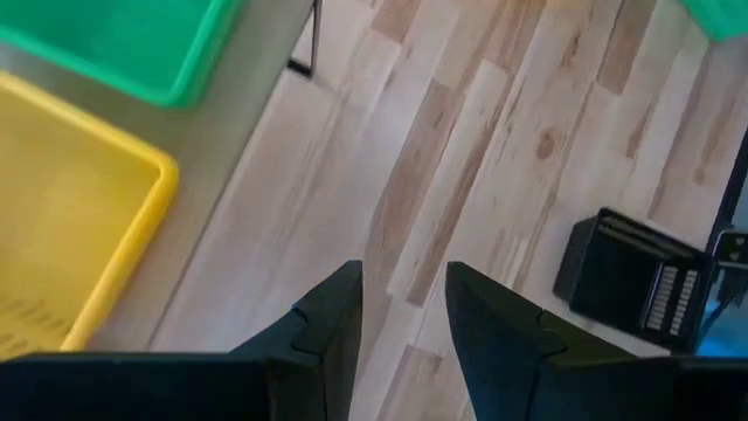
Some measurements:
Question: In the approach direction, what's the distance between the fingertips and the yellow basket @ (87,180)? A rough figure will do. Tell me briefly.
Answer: Roughly 115 millimetres ahead of the tips.

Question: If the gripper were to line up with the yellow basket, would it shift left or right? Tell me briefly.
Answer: Going by the photo, left.

